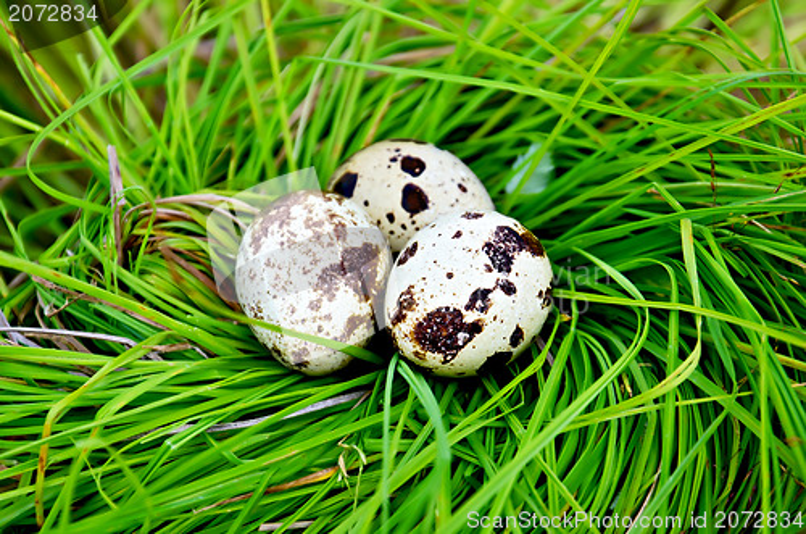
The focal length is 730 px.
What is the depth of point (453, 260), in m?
0.117
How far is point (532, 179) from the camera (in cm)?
14.9
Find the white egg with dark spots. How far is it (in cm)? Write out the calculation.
Pixel: (313, 276)
Endpoints: (311, 373), (313, 192)
Apparent size = sqrt((313 - 311)**2 + (373 - 192)**2) = 181 px
True size ~ 3.0 cm
Distance from the camera = focal length * true size / apparent size = 730 * 3.0 / 181 = 12.1 cm
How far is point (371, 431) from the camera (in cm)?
11.9
